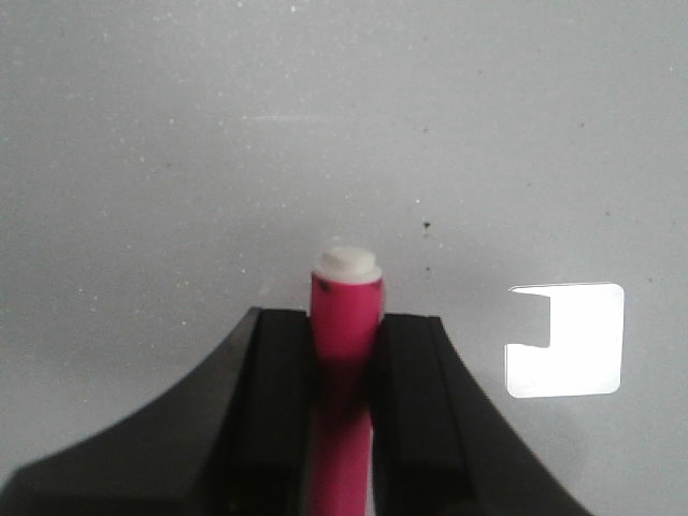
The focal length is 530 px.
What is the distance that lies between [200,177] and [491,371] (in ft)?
0.27

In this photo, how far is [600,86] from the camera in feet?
0.39

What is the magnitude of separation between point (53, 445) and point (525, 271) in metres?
0.12

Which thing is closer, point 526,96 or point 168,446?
point 168,446

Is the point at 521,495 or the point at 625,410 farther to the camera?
the point at 625,410

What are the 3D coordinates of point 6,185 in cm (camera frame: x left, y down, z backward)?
(7.7, -1.1, -12.1)

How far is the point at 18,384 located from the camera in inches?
5.05

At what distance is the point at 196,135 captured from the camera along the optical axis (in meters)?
0.12

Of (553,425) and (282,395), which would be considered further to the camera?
(553,425)

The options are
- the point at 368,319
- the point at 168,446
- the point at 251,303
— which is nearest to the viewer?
the point at 168,446

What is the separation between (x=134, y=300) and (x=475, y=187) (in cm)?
8.4

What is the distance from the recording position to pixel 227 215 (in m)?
0.12

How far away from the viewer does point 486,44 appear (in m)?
0.12

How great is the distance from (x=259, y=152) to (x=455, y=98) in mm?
46

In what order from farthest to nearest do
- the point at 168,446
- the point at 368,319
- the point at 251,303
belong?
the point at 251,303, the point at 368,319, the point at 168,446

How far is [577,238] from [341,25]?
0.238 ft

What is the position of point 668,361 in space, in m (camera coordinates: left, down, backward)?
(-0.078, 0.031, -0.128)

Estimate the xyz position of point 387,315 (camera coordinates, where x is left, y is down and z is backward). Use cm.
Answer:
(-0.9, 1.7, -10.9)

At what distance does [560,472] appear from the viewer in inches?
5.20

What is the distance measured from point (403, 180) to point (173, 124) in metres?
0.05

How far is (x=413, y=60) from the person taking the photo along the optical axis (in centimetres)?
11.7

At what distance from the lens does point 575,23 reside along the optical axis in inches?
4.56

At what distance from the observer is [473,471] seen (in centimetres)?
7.3
